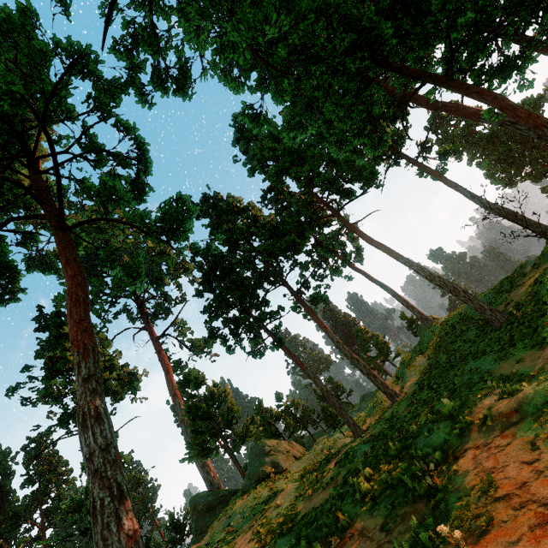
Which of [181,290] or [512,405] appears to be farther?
[181,290]

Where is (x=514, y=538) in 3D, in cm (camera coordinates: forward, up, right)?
(479, -461, 419)

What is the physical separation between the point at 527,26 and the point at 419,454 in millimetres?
15823

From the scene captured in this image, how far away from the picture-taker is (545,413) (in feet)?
23.6

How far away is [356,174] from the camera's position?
24250 mm

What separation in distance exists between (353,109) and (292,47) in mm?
4621

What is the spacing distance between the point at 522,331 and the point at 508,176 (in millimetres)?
50248

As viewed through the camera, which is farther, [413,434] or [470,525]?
[413,434]

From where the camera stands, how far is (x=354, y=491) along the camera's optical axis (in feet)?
33.6

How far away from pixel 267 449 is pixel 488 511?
22551mm

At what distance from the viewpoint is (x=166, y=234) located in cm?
1172

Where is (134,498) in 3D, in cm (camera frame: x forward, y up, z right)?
(2634, -2161, -1346)

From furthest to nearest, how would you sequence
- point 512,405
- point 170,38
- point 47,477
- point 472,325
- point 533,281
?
point 47,477, point 472,325, point 533,281, point 170,38, point 512,405

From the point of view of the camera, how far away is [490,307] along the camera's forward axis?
17750 millimetres

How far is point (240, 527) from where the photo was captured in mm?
16250

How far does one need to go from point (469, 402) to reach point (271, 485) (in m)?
15.6

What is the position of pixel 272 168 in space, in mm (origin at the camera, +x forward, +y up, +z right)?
(23625, 9118, -111)

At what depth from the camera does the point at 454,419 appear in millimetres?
10281

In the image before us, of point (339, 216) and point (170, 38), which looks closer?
point (170, 38)

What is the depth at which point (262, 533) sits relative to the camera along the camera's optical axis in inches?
487

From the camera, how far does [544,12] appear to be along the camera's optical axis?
9547 millimetres

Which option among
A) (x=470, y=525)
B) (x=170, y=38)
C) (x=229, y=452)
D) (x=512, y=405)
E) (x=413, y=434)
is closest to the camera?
(x=470, y=525)

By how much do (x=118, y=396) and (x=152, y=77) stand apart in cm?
2640
